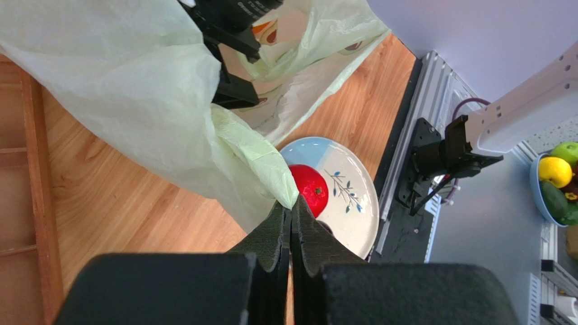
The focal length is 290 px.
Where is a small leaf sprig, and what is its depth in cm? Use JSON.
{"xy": [352, 200], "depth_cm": 46.6}
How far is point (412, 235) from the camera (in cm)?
51.8
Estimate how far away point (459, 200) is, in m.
0.609
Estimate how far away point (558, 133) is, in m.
0.778
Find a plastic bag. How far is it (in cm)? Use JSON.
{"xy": [115, 53], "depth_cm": 13.6}
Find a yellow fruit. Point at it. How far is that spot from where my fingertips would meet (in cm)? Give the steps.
Where the fingertips would meet: at (291, 202), depth ≈ 14.9 cm
Yellow fruit: at (554, 169), depth ≈ 73.3 cm
Forward = object depth − fingertip depth = 73.3 − 14.9 = 58.4 cm
Right of the fingertips ≈ 66.2 cm
Down from the fingertips ≈ -0.7 cm
Total distance = √(forward² + right² + down²) = √(58.4² + 66.2² + (-0.7)²) = 88.3 cm
